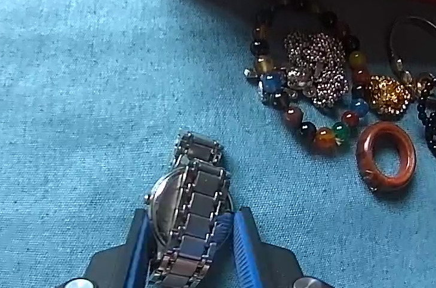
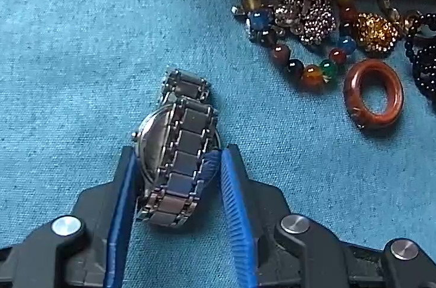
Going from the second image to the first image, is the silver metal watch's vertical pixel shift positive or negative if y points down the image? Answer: positive
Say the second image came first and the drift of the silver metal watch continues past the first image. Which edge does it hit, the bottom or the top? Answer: the bottom
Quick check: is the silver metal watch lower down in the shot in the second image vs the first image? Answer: no
